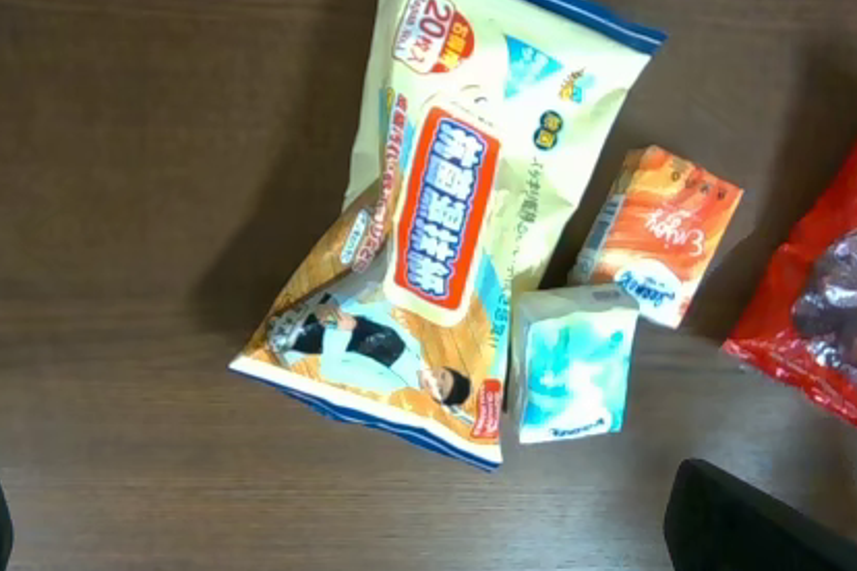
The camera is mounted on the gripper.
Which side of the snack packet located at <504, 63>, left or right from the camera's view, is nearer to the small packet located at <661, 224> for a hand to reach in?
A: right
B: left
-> A: right
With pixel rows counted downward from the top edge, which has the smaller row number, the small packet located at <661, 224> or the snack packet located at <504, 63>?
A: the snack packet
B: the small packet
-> A: the snack packet
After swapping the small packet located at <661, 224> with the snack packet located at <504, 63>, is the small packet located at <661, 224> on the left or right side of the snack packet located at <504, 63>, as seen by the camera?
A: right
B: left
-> B: left
